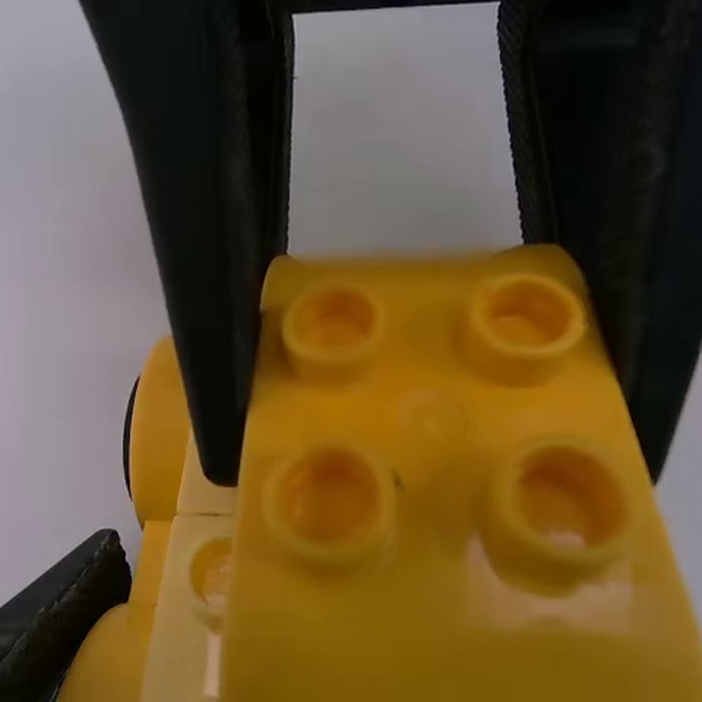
Break down the path from the hand to the yellow studded block @ <435, 424> into its three gripper-frame parts. Use m.
Right by 0.013 meters, up by 0.043 meters, back by 0.025 meters

